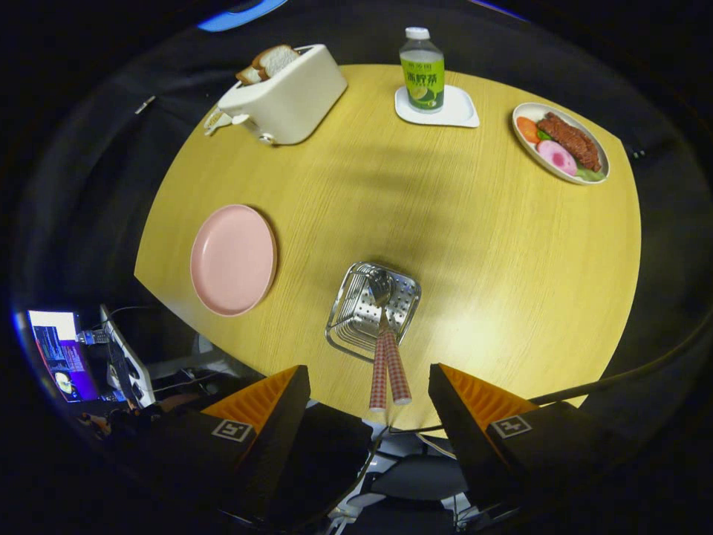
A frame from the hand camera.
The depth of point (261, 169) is 41.3 cm.
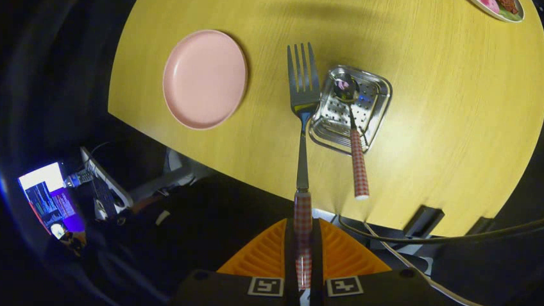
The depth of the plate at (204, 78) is 37.2 cm.
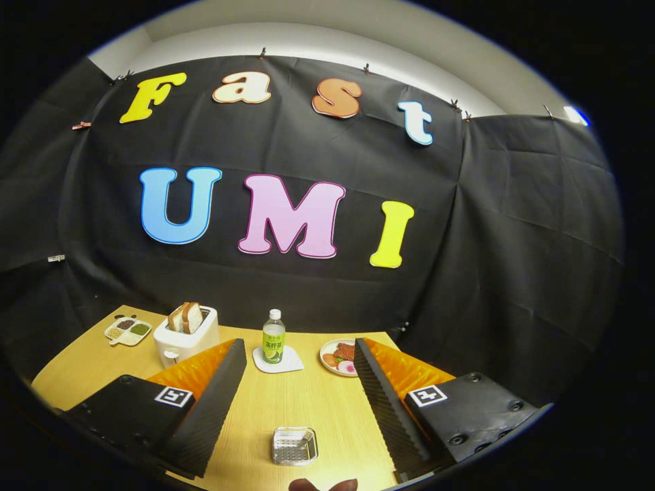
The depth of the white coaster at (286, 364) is 56.5 cm.
